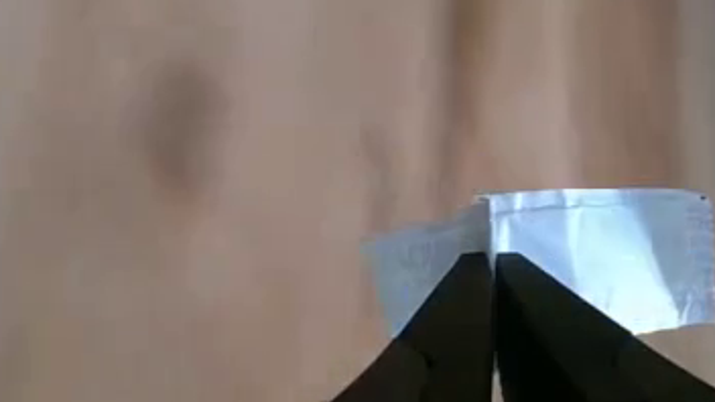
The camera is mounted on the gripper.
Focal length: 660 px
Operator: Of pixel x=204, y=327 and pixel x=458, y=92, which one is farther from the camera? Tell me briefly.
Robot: Pixel x=458, y=92.
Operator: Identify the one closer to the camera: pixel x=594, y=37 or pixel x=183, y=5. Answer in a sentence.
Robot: Pixel x=183, y=5 is closest.
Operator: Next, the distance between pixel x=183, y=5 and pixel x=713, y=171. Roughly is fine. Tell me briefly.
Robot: roughly 0.17 m
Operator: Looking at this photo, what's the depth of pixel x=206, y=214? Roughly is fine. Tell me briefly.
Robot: Looks like 0.17 m.
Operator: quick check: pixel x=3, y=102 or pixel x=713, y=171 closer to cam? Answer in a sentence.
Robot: Pixel x=3, y=102 is nearer.
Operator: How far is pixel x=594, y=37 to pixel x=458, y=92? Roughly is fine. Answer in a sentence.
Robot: I'd say 0.05 m.
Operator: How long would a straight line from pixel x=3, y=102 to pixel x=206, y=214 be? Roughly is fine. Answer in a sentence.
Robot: It's about 0.05 m.
